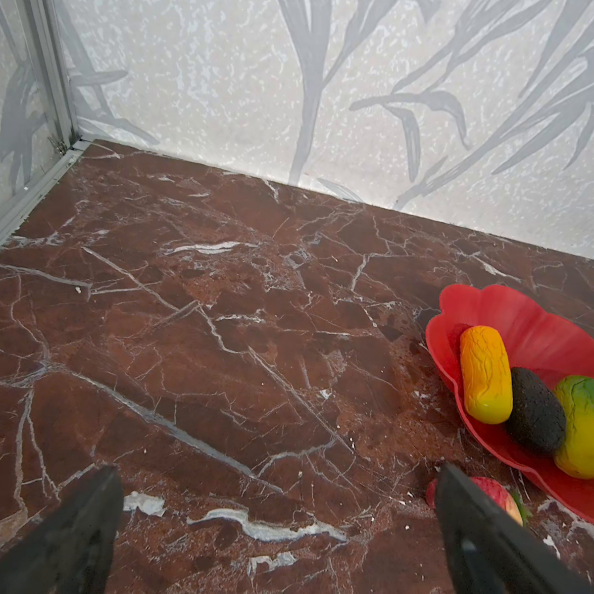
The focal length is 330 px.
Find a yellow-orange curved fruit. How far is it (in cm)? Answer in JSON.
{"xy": [485, 368], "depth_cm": 36.3}
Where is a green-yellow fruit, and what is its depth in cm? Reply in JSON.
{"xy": [584, 454], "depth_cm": 31.6}
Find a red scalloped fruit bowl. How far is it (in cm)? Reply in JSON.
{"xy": [548, 345], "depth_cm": 42.8}
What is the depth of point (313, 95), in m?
0.52
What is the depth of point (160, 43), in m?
0.48
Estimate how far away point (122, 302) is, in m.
0.36
